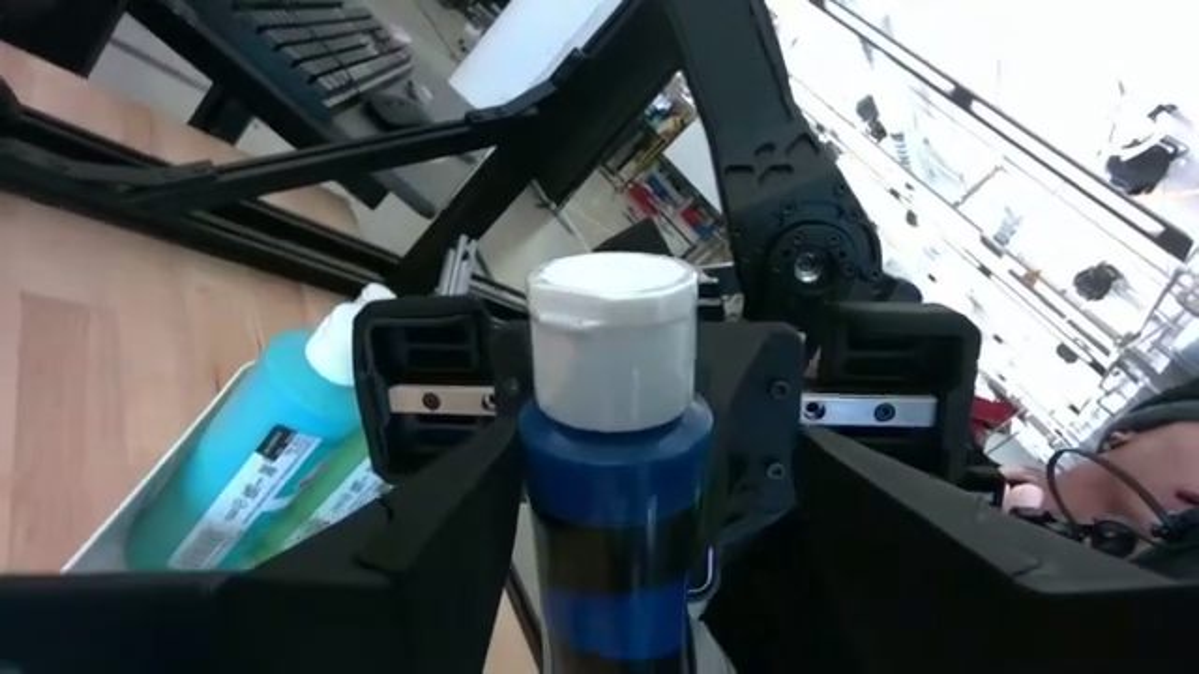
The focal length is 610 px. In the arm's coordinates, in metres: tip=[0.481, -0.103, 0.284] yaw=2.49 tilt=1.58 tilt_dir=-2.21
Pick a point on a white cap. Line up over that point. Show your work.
White cap: pixel (613, 300)
Where the gripper would land: (660, 448)
Gap right in the image ≈ -0.026 m
Gap up in the image ≈ -0.012 m, after correcting for the viewing angle (in raw pixels, the point is above the landing spot)
Image right, in the arm's axes = (cos(yaw), sin(yaw)) = (cos(2.49), sin(2.49)) = (-0.795, 0.606)
Image up, in the arm's axes = (-sin(yaw), cos(yaw)) = (-0.606, -0.795)
Move = gap right × image right + gap up × image up = -0.026 × (-0.795, 0.606) + (-0.012) × (-0.606, -0.795) = (0.028, -0.006) m
New position = tip + move = (0.481, -0.103) + (0.028, -0.006) = (0.509, -0.109) m
Distance to move = √(0.028² + (-0.006)²) = 0.029 m
Lined up to begin with (within 0.02 m)? 0.029 ≥ 0.02, so no
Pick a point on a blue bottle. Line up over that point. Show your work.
Blue bottle: pixel (285, 420)
Where the gripper would land: (660, 448)
Gap right in the image ≈ -0.070 m
Gap up in the image ≈ 0.120 m
Image right, in the arm's axes = (cos(yaw), sin(yaw)) = (cos(2.49), sin(2.49)) = (-0.795, 0.606)
Image up, in the arm's axes = (-sin(yaw), cos(yaw)) = (-0.606, -0.795)
Move = gap right × image right + gap up × image up = -0.070 × (-0.795, 0.606) + 0.120 × (-0.606, -0.795) = (-0.017, -0.138) m
New position = tip + move = (0.481, -0.103) + (-0.017, -0.138) = (0.464, -0.241) m
Distance to move = √((-0.017)² + (-0.138)²) = 0.139 m
Lined up to begin with (within 0.02 m)? 0.139 ≥ 0.02, so no
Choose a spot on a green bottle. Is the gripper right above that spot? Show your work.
Green bottle: pixel (347, 485)
Where the gripper would land: (660, 448)
Gap right in the image ≈ -0.033 m
Gap up in the image ≈ 0.154 m, after correcting for the viewing angle (in raw pixels, the point is below the landing spot)
Image right, in the arm's axes = (cos(yaw), sin(yaw)) = (cos(2.49), sin(2.49)) = (-0.795, 0.606)
Image up, in the arm's axes = (-sin(yaw), cos(yaw)) = (-0.606, -0.795)
Move = gap right × image right + gap up × image up = -0.033 × (-0.795, 0.606) + 0.154 × (-0.606, -0.795) = (-0.067, -0.142) m
New position = tip + move = (0.481, -0.103) + (-0.067, -0.142) = (0.414, -0.245) m
Distance to move = √((-0.067)² + (-0.142)²) = 0.157 m
Lined up (within 0.02 m)? 0.157 ≥ 0.02, so no
